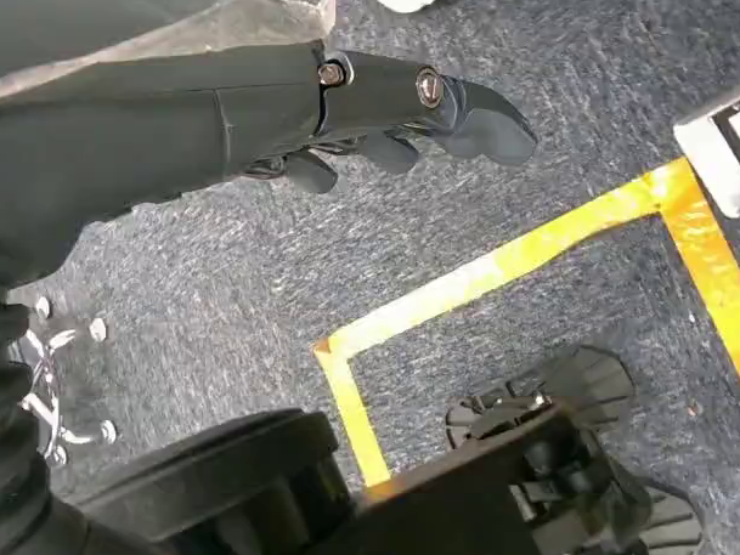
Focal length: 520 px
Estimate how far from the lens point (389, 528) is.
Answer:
17.6 cm
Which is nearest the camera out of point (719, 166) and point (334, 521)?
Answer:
Point (334, 521)
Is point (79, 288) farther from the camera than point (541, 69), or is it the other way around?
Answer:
Point (79, 288)
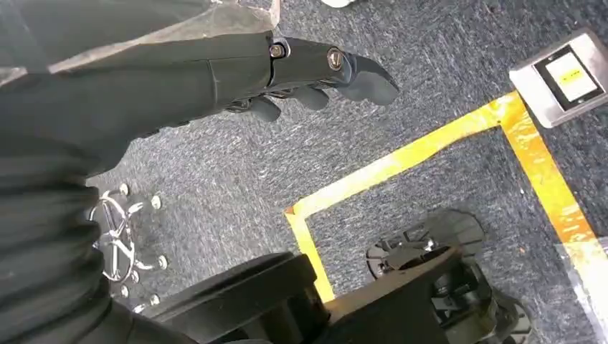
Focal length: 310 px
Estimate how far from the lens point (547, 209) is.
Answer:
49.1 cm
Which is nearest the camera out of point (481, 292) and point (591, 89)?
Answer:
Point (481, 292)
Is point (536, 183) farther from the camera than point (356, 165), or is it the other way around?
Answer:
Point (356, 165)
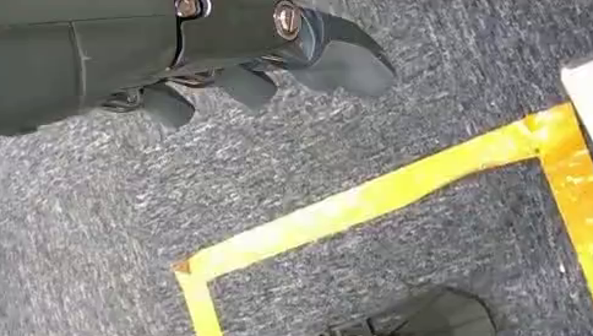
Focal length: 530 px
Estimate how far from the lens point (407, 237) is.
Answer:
61.8 cm
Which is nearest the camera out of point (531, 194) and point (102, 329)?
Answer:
Point (531, 194)
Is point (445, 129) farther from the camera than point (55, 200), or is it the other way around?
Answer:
Point (55, 200)
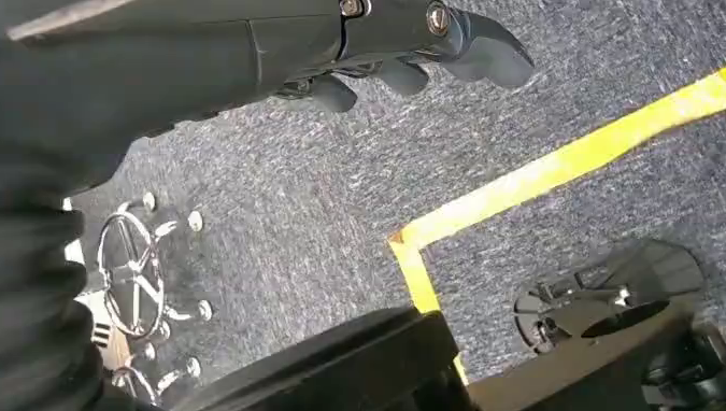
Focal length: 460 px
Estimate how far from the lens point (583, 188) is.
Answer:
55.5 cm
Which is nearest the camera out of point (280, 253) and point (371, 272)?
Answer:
Point (371, 272)
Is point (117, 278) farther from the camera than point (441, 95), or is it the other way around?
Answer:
Point (117, 278)
